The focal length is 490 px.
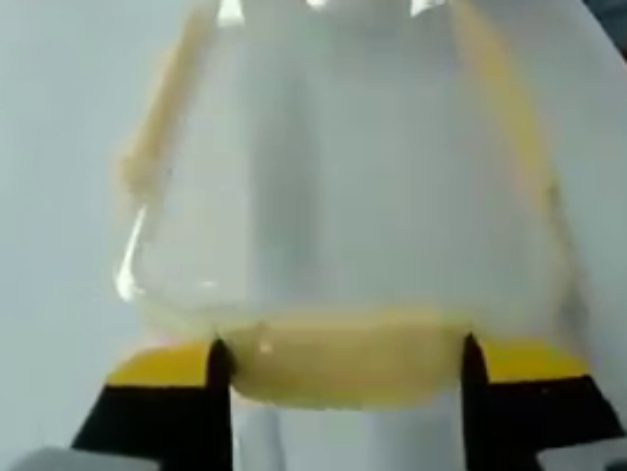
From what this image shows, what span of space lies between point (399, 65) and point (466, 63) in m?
0.043

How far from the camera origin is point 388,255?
221 millimetres

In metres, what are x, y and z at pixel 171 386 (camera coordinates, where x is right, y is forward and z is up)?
(-0.029, 0.095, -0.032)

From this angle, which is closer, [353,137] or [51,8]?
[353,137]

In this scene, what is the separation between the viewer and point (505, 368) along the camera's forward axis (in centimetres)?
9.5

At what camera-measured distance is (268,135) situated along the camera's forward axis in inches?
10.48

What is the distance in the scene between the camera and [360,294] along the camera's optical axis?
0.214 m

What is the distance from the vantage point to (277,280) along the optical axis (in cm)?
22.4

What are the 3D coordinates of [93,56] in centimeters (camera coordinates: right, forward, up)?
(-18.3, 35.0, 13.6)

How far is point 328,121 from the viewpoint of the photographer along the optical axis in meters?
0.266

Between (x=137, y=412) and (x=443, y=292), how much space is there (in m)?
0.153

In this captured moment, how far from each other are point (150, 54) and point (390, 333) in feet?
1.008

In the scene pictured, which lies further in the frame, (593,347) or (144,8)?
(144,8)

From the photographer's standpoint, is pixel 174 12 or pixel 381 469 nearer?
pixel 381 469

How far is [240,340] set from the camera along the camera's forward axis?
0.120m

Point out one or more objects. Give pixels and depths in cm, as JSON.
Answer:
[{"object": "translucent storage box", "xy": [337, 162], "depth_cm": 25.2}]

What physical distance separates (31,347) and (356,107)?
238 mm

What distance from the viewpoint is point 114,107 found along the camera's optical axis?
320 mm
